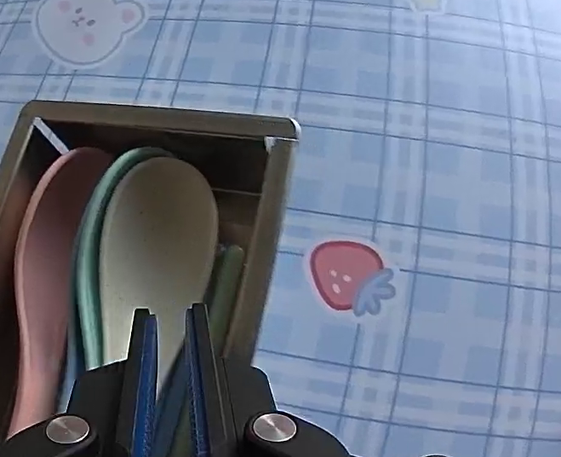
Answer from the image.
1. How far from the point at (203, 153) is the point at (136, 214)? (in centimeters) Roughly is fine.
3
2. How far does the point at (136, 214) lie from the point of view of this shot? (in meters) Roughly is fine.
0.16
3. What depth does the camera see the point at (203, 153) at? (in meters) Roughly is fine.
0.16
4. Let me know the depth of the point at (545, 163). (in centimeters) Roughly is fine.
19
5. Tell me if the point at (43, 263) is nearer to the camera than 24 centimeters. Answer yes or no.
Yes.
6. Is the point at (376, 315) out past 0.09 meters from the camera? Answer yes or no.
Yes.
